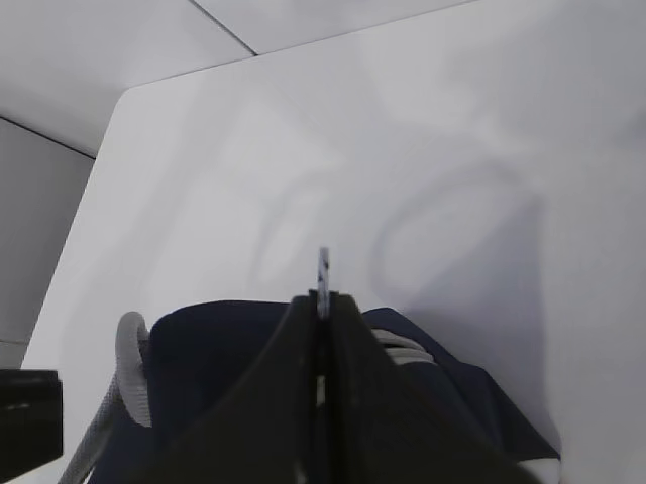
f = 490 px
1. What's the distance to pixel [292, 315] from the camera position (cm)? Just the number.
10.4
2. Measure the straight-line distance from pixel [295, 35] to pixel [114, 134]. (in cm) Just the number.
34.3
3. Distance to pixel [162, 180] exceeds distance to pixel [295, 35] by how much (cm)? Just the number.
8.7
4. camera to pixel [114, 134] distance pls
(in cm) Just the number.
71.3
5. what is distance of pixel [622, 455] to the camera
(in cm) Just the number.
25.4
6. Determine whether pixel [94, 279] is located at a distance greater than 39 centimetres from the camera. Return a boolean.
true
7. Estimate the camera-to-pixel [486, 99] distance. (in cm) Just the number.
36.8
